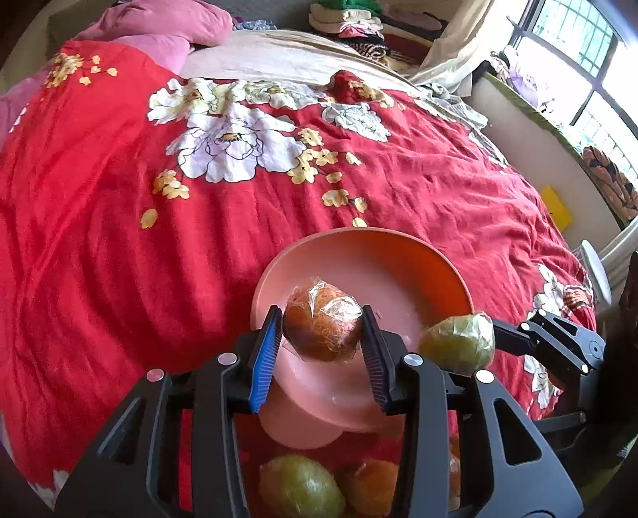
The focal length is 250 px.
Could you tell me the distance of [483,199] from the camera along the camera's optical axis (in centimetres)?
26.9

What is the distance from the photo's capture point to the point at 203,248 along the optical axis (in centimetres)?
15.5

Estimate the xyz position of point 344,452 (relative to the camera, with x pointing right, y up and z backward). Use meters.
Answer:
(0.015, -0.118, -0.111)

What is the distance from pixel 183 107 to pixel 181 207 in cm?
21.0

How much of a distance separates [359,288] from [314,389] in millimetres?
77

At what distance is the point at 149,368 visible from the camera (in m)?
0.109

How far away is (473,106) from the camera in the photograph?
1293mm

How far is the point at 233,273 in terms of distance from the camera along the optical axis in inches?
6.03

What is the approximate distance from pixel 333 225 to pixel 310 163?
0.244 feet

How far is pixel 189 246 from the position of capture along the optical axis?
150mm

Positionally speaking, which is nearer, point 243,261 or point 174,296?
point 174,296

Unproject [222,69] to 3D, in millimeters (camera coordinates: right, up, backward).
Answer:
(-224, 431, -417)

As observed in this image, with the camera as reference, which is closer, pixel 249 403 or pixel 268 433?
pixel 249 403

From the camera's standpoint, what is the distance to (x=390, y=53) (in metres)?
1.141

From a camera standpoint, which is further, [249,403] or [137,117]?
[137,117]

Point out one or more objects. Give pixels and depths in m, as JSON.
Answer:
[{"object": "plastic-wrapped orange fruit", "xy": [321, 327], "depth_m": 0.100}, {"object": "pink bowl", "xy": [398, 255], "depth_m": 0.182}, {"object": "red flowered quilt", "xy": [159, 239], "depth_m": 0.148}]

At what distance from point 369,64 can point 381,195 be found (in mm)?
766

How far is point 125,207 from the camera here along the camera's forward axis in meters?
0.157
